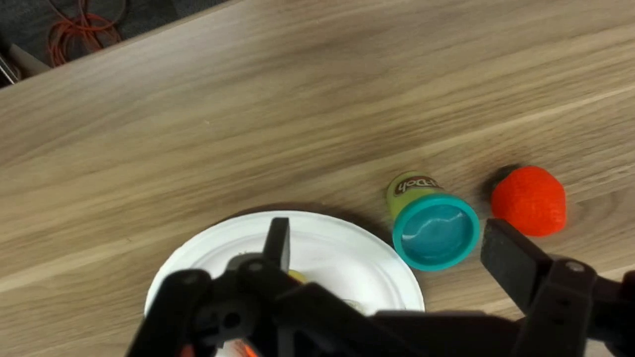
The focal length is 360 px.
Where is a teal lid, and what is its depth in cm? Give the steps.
Location: (437, 228)
Opposite edges: (396, 251), (474, 212)
Span in pixels = sqrt((474 - 396)^2 + (251 - 212)^2) = 87 px
True span ≈ 5.0 cm
Depth = focal length * true span / span in pixels = 360 * 5.0 / 87 = 20.7 cm
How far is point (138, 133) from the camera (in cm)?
23.7
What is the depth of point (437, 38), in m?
0.220
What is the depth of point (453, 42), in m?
0.221
